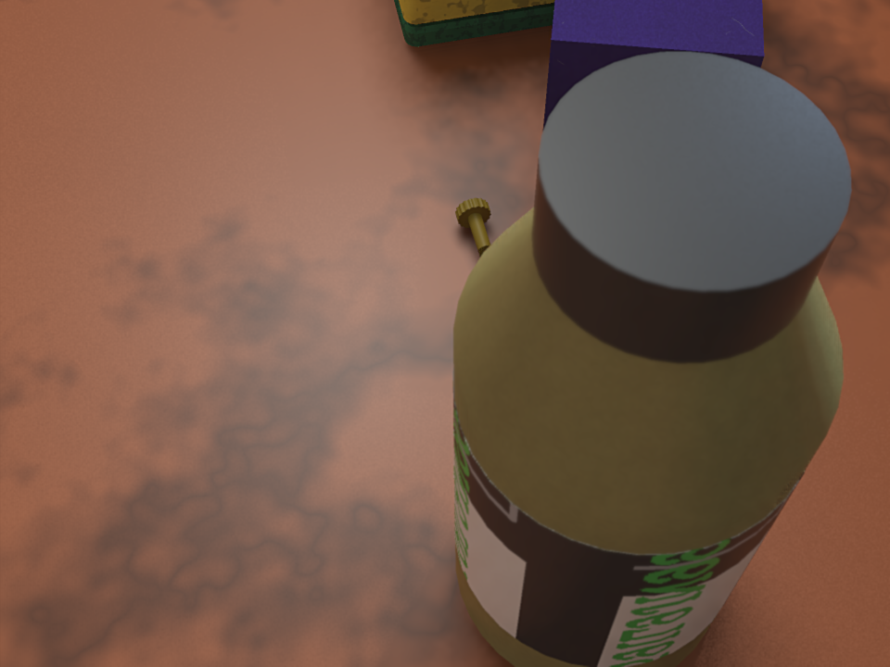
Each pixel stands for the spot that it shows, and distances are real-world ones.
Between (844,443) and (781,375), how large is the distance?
10.1 centimetres

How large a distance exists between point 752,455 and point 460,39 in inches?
6.65

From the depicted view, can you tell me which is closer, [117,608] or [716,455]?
[716,455]

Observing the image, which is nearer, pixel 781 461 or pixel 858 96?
pixel 781 461

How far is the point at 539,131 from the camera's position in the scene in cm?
25.3

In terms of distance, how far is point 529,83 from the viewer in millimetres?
261

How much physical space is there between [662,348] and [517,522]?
0.039m

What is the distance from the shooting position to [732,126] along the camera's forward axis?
112mm

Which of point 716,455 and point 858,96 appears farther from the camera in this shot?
point 858,96

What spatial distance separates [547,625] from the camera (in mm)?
165

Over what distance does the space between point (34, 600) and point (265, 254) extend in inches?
3.21

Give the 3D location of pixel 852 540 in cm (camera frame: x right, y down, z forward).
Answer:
(7.3, 3.7, 20.2)

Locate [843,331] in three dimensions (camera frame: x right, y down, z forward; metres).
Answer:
(0.079, 0.000, 0.225)

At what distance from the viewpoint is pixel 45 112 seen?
25.8cm

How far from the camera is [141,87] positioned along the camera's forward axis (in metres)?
0.262

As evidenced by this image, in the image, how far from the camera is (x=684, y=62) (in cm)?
11.7

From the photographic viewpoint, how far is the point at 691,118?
113 millimetres
